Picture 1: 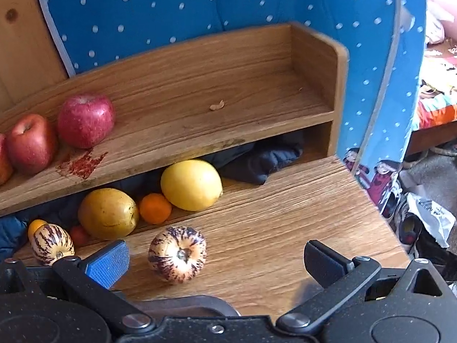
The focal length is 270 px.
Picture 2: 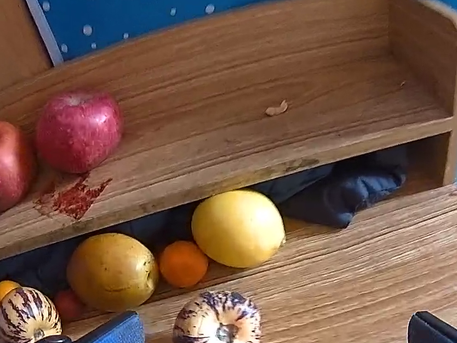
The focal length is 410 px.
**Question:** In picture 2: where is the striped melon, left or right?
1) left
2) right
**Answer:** 1

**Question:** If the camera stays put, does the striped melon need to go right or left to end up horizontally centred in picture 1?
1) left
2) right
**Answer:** 2

